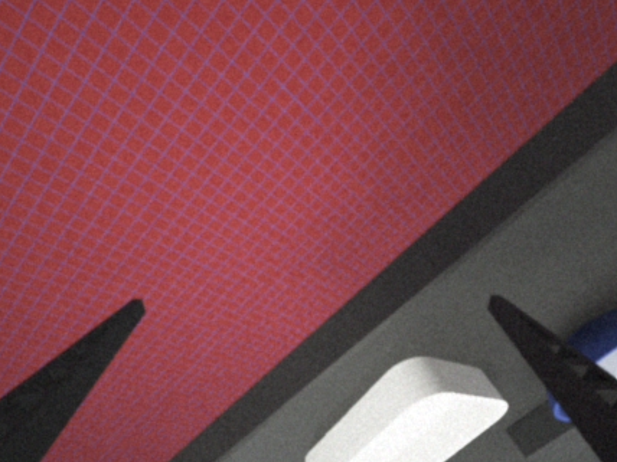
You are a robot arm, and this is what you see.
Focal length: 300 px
how far left right up down to get on the tray located at column 408, row 438
Measure in mm.
=> 69 mm to the right and 176 mm down.
How far forward until the jaws are level with the tray located at column 408, row 438 (mm)?
=> About 72 mm.
Along the approach direction, how far is pixel column 511, row 360 past the fingertips (mm)?
=> About 80 mm.
need to line up on pixel column 511, row 360, how much each way
Measure in mm.
=> 130 mm to the right and 106 mm down.
my fingertips and pixel column 616, row 248: how far apart (mm)?
=> About 175 mm.
